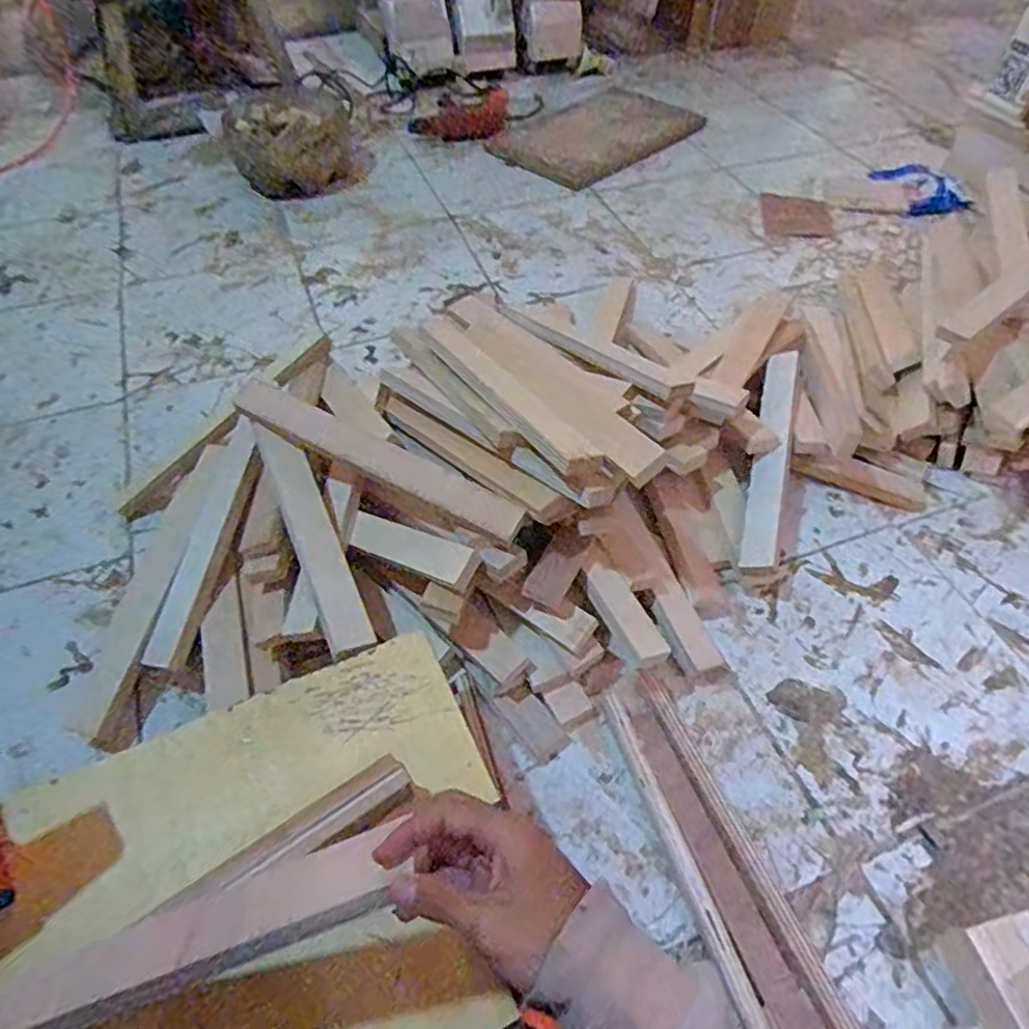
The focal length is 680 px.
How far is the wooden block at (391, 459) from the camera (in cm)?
73.5
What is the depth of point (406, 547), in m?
0.67
